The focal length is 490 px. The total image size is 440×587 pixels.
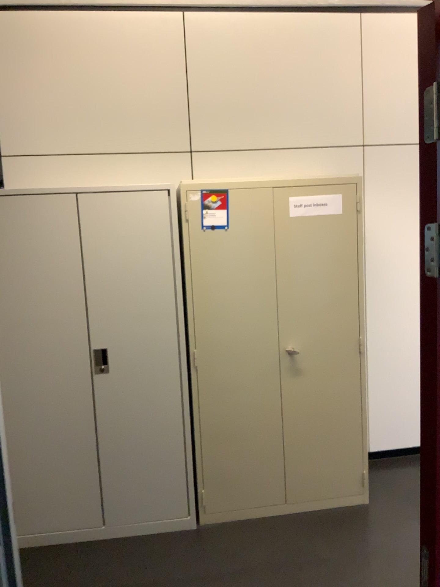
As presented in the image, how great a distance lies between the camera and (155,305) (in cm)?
258

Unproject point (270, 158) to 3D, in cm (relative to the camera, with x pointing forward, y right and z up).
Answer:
(313, 33, 82)

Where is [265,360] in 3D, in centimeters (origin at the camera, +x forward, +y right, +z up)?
(272, 26, -40)

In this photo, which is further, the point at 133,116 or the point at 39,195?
the point at 133,116

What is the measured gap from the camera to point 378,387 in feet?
10.8

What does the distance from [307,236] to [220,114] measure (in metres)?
1.00

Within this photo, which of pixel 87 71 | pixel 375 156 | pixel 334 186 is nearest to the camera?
pixel 334 186

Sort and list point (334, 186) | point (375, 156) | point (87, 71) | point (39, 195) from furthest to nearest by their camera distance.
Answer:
point (375, 156), point (87, 71), point (334, 186), point (39, 195)

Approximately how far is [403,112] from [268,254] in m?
1.44

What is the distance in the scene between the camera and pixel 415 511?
2789mm

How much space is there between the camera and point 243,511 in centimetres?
280

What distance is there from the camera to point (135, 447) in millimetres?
2645

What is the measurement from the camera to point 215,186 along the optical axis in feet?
8.57

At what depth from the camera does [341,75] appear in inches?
124

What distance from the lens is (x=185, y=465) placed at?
8.86ft

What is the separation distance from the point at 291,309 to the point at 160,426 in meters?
0.95

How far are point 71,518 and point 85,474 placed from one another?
0.81ft

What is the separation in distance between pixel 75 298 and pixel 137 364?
0.47 metres

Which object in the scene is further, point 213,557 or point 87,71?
point 87,71

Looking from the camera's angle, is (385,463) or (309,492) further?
(385,463)

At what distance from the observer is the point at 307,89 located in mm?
3113

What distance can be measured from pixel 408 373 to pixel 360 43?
222cm

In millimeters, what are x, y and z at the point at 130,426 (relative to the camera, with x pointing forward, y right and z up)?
(2631, -474, -747)
